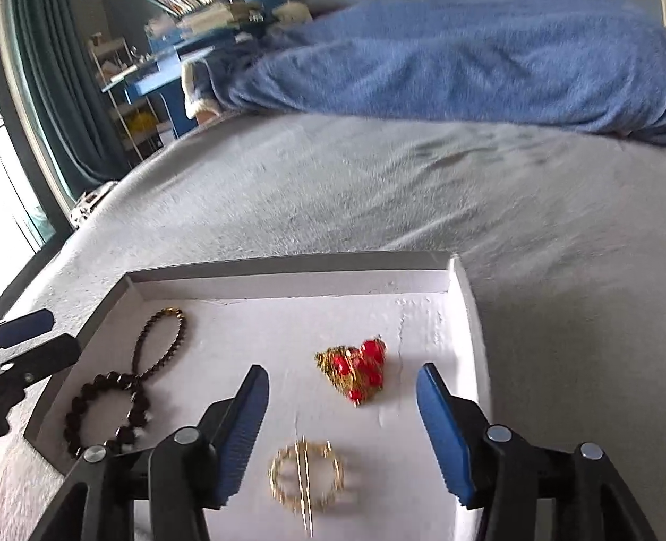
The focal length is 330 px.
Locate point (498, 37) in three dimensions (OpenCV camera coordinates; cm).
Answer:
(37.9, -55.5, 54.8)

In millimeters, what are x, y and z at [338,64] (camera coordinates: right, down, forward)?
(10, -514, 697)

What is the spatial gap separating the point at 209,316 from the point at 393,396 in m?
0.160

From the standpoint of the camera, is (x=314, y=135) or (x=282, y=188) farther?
(x=314, y=135)

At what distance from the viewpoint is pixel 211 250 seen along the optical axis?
0.335 meters

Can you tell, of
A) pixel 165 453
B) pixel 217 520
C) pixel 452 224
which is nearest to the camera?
pixel 165 453

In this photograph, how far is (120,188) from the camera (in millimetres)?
540

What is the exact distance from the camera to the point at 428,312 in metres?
0.206

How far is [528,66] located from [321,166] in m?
0.537

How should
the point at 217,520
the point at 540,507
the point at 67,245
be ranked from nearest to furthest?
the point at 540,507
the point at 217,520
the point at 67,245

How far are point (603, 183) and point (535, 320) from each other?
0.954 feet

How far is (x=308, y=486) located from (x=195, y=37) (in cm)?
135.2

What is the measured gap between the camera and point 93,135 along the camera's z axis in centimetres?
144.8

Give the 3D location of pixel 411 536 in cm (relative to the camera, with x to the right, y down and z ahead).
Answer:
(3.5, 11.9, 10.7)

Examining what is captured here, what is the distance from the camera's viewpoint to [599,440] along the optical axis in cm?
11.4

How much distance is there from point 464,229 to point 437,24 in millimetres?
737

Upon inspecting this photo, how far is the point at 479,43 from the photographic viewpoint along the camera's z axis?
1.815 feet

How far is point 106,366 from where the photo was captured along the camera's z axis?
22.7 centimetres

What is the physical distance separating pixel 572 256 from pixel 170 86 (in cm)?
193.6

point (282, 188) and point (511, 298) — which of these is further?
point (282, 188)

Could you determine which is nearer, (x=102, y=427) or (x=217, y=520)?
(x=217, y=520)

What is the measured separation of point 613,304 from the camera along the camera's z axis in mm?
178

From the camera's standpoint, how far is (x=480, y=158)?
1.288 feet
